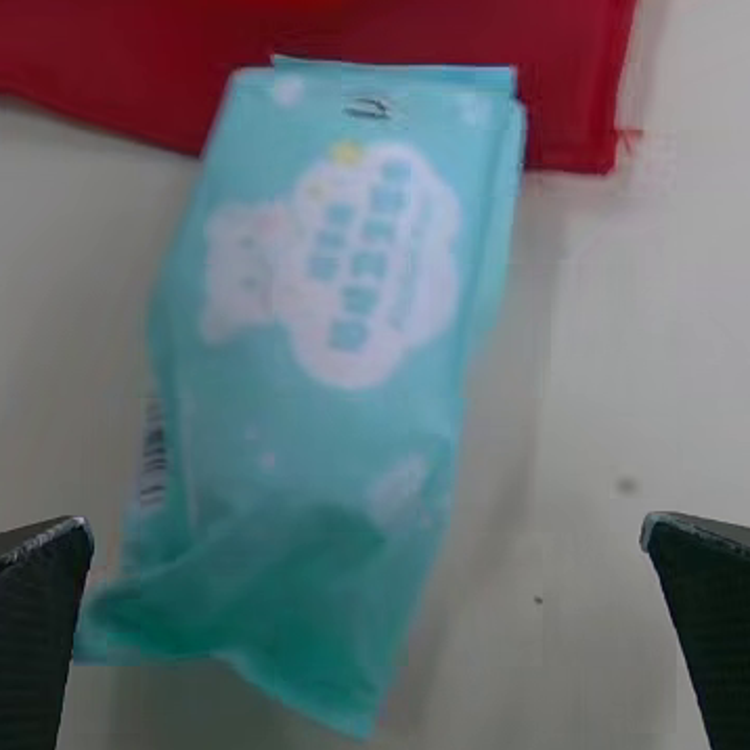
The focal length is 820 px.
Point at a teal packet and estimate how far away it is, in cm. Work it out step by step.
Location: (327, 294)
Edges: (148, 335), (462, 410)
Apparent size = √((462 − 148)² + (410 − 335)²) = 323 px
Real size ≈ 4.5 cm
Depth = focal length × real size / apparent size = 820 × 4.5 / 323 = 11.4 cm
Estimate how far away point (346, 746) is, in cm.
10.6
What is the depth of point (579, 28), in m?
0.144
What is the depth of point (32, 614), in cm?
8.2
